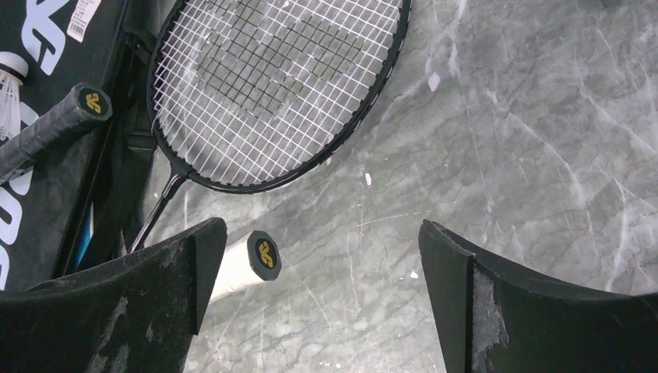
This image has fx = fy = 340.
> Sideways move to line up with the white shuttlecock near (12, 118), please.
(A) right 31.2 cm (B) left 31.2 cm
B
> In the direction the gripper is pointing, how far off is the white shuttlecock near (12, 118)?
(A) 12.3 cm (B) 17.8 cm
B
